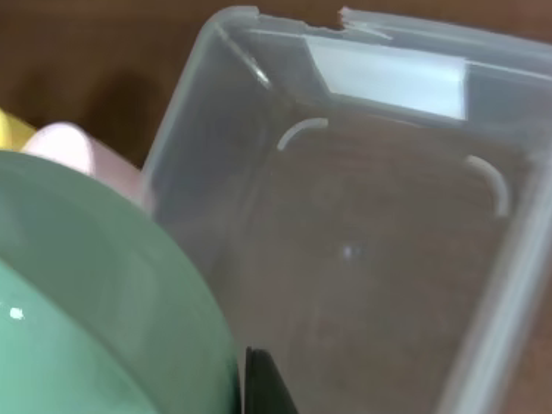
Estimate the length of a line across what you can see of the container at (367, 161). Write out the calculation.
Physical size ≈ 21.5 cm
Edges: (152, 151), (539, 290)
Size in the image = √((539 − 152)² + (290 − 151)²) = 411 px
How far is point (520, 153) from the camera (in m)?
0.260
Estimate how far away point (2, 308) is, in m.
0.127
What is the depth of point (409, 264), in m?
0.277
